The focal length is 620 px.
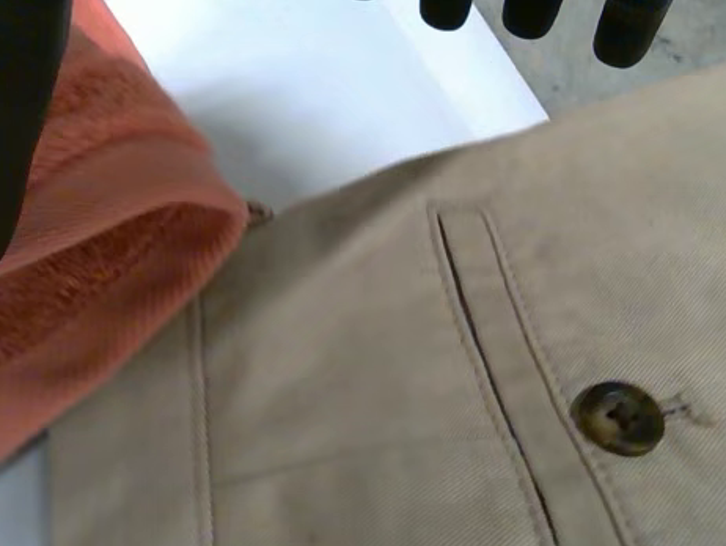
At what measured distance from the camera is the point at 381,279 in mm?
147

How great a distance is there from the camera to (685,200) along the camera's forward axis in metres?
0.150

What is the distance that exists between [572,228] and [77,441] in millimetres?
125

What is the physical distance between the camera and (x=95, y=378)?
13.6 cm

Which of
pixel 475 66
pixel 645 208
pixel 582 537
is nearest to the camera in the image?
pixel 582 537

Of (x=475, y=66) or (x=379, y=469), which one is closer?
(x=379, y=469)

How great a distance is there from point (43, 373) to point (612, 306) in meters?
0.127

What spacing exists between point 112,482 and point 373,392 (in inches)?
2.31

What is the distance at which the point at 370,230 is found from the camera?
15.6cm

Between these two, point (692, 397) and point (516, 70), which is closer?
point (692, 397)

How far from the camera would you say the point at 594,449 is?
0.120 meters

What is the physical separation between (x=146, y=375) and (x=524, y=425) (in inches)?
3.21

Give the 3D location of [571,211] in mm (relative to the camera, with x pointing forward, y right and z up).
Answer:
(155, 51, 15)

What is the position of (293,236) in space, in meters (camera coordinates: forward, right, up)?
(0.154, -0.018, 0.009)

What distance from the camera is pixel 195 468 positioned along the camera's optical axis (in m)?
0.127

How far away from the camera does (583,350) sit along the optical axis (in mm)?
132

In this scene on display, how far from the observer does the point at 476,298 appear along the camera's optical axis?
143 millimetres

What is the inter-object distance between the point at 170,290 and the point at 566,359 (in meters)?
0.088

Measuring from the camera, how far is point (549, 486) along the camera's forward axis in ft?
0.384

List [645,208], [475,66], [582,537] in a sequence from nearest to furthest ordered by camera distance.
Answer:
[582,537] → [645,208] → [475,66]

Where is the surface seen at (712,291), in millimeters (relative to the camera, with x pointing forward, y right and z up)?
(137, 75, -4)

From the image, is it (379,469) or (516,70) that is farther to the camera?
(516,70)

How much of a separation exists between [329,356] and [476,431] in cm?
3.4
